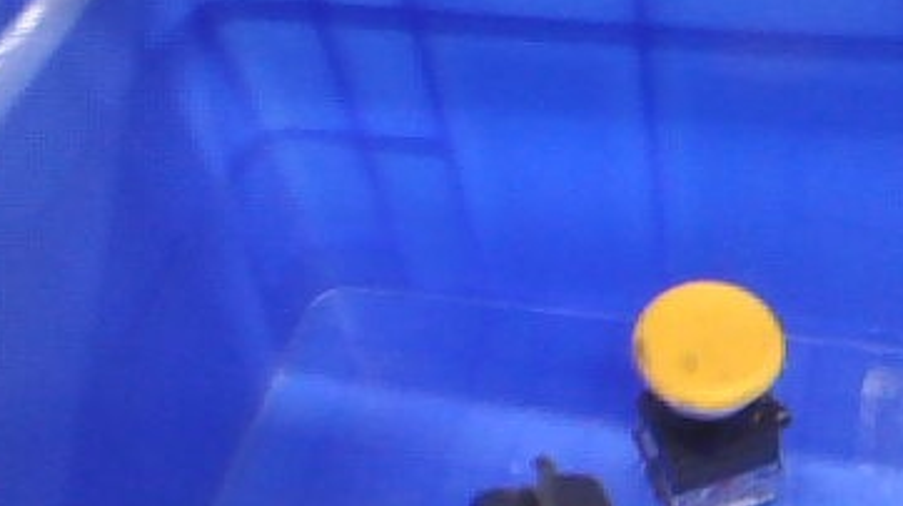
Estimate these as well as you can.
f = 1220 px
Would a person carrying the crate located at [288, 233] over to the yellow button have to move it toward the right or the left side of the photo?
a: left
b: right
b: right

Is the yellow button under 5.6 centimetres across?
a: Yes
b: No
a: Yes

